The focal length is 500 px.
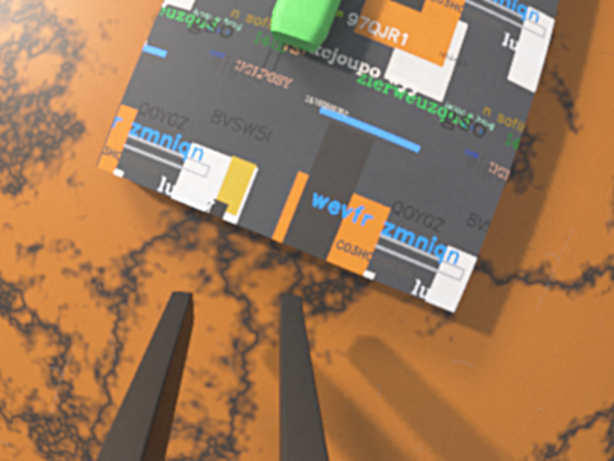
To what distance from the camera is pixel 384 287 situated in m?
0.182

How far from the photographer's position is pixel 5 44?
17.9cm

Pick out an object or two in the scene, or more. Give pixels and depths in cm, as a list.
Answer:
- book (347, 114): 16.0 cm

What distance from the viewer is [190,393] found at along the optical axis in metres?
0.186

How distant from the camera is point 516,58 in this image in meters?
0.158

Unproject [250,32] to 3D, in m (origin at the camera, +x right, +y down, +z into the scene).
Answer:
(-0.018, -0.066, 0.159)

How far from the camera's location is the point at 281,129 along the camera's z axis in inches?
6.34

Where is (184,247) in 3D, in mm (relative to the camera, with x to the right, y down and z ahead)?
(-45, 7, 183)

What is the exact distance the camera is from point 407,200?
0.530 feet

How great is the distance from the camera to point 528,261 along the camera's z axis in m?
0.181

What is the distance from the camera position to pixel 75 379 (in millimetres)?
187
